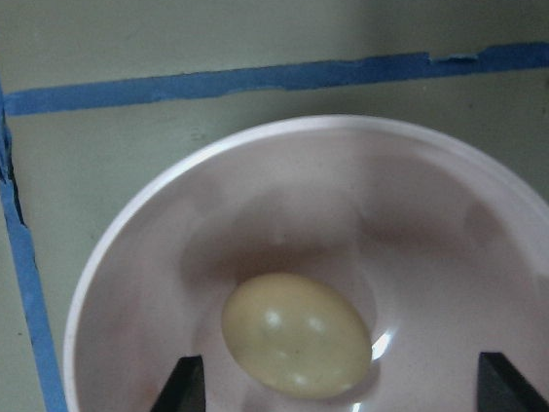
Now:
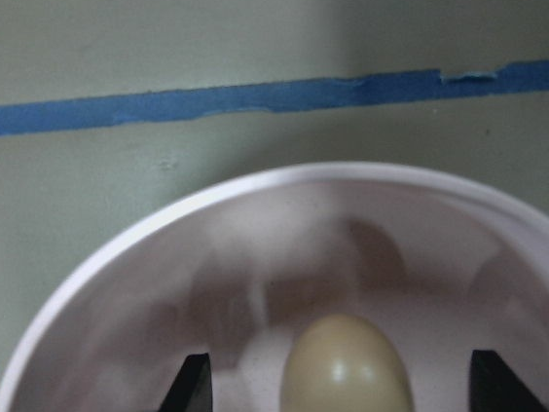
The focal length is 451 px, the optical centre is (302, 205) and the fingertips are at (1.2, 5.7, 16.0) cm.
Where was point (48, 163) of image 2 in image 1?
[97, 134]
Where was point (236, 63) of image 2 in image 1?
[255, 49]
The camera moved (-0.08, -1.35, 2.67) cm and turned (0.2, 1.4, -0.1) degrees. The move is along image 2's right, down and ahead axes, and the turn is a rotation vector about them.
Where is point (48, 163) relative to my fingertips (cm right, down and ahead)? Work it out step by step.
Match in image 1: (97, 134)
Lens distortion: small
Without the rotation = (97, 134) rotated by (-0.2, -1.4, 0.1) degrees = (84, 134)
Shift in x = 84 - 48 = 36 px
Pixels from centre = 84 - 302 = -218 px
Depth = (focal length · move right - pixels from centre · move ahead) / shift = (451 · (-0.08) - (-218) · 2.67) / 36 = (-36.08 - (-582.06)) / 36 = 545.98 / 36 = 15.2 cm
Right of the camera = (x - centre x) · depth / focal length = (48 - 302) · 15.2 / 451 = -8.6 cm
Down from the camera = (y - centre y) · depth / focal length = (163 - 205) · 15.2 / 451 = -1.4 cm
Offset = (right, down, depth) - fingertips = (-8.6, -1.4, 15.2) - (1.2, 5.7, 16.0) = (-9.8, -7.1, -0.8) cm
If I closed now, would that point be between the fingertips? no
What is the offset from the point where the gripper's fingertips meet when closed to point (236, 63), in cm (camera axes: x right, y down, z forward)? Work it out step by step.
Match in image 1: (255, 49)
Lens distortion: small
Without the rotation = (255, 49) rotated by (-0.2, -1.4, 0.1) degrees = (244, 50)
Shift in y = 50 - 63 = -13 px
Pixels from centre = 50 - 205 = -155 px
Depth = (focal length · move down - pixels from centre · move ahead) / shift = (451 · (-1.35) - (-155) · 2.67) / (-13) = (-608.85 - (-413.85)) / (-13) = -195 / (-13) = 15.0 cm
Right of the camera = (x - centre x) · depth / focal length = (236 - 302) · 15.0 / 451 = -2.2 cm
Down from the camera = (y - centre y) · depth / focal length = (63 - 205) · 15.0 / 451 = -4.7 cm
Offset = (right, down, depth) - fingertips = (-2.2, -4.7, 15.0) - (1.2, 5.7, 16.0) = (-3.4, -10.4, -1.0) cm
If I closed now, would that point be between the fingertips? no
